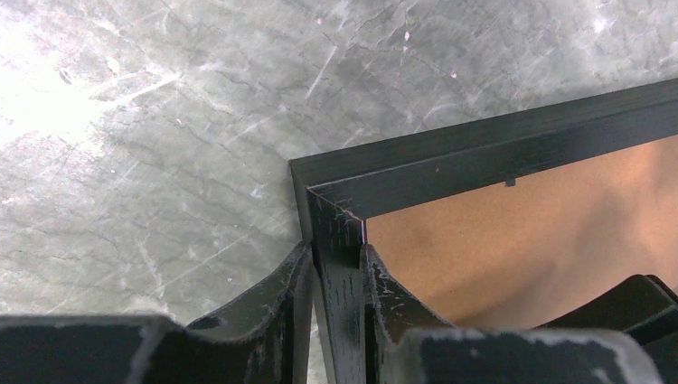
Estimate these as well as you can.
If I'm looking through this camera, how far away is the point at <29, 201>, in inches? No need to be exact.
Approx. 5 inches
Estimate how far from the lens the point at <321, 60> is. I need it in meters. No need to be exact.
Approx. 0.14 meters
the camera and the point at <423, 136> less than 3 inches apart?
No
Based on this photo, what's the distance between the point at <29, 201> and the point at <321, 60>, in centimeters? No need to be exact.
Approx. 10 centimeters
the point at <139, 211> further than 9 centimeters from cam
Yes
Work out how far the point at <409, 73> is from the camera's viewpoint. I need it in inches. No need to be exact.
Approx. 6 inches
